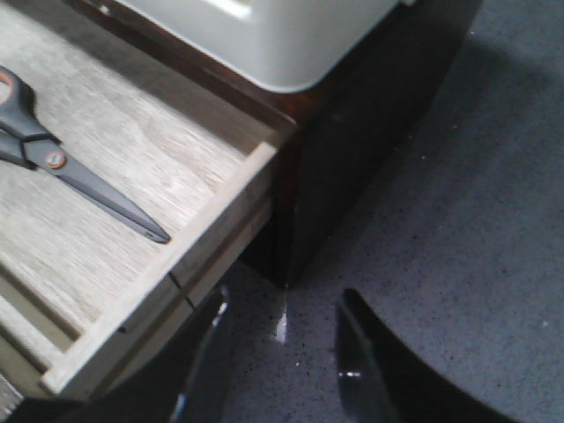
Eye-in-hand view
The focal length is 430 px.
The planar move that aligns the end effector with the scissors at pixel (x=28, y=145) is 0.145 m to the left and 0.014 m up.
The axial distance from the jaws to the scissors at pixel (x=28, y=145) is 0.148 m.
